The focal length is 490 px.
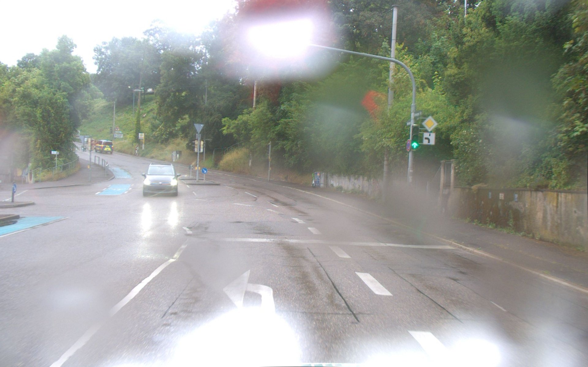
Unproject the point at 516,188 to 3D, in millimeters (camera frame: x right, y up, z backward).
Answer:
(6267, -214, -14226)

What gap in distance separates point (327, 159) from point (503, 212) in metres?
20.9

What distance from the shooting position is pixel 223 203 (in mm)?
23367

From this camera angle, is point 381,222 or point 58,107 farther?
point 58,107

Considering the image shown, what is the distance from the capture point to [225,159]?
54.6 meters

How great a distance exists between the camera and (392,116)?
22.7 meters

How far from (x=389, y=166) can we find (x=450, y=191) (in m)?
6.43

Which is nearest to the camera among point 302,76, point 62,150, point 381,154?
point 381,154

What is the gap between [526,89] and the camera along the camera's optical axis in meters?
14.6

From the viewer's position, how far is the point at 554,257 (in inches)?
405

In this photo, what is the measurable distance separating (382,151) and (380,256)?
1608 centimetres

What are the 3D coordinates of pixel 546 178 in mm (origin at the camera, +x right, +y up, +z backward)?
(6559, 42, -13083)

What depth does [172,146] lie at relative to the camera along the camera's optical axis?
7209cm

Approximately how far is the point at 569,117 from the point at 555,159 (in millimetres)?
1078

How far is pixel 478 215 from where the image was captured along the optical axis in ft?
54.0

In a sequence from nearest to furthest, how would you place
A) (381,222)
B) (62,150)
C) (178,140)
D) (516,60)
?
1. (516,60)
2. (381,222)
3. (62,150)
4. (178,140)

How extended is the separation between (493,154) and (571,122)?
454 cm

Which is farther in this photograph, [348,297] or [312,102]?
[312,102]

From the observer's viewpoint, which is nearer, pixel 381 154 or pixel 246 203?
pixel 246 203

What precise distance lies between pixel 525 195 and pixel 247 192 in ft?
62.4

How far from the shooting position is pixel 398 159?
23.2 metres

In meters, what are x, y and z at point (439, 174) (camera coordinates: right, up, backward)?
(6.34, 0.25, -22.35)

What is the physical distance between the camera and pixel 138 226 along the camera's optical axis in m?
14.5
